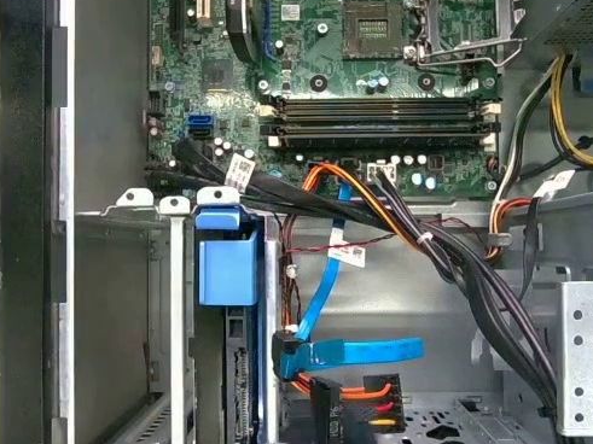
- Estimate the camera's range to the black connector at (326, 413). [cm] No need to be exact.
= 16
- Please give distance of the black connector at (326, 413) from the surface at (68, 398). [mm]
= 101
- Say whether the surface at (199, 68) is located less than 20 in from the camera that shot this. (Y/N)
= Y
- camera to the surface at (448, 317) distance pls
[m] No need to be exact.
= 0.34
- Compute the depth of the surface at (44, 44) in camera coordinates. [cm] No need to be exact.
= 18
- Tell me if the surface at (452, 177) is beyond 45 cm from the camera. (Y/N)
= N
